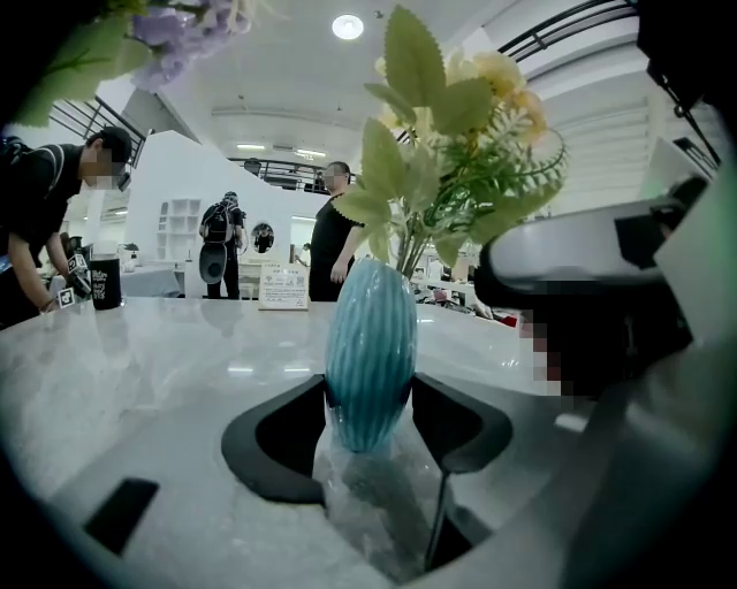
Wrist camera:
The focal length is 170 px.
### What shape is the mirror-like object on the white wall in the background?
Oval

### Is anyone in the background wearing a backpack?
Yes, a person standing in the background is wearing a backpack.

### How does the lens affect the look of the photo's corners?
The corners are darkened to black by the wide fisheye-style view.

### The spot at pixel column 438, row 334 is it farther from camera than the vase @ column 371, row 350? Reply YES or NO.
YES

